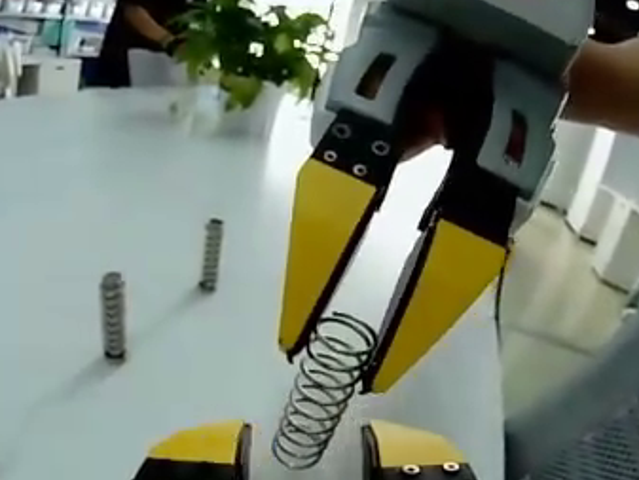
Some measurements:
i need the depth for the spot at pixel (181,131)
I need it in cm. That's 76cm.
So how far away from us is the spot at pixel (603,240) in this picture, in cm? The depth is 351cm.
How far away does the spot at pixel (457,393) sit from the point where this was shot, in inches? That's 10in.
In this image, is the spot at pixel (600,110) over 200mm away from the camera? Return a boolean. True
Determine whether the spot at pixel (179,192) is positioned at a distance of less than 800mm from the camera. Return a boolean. True
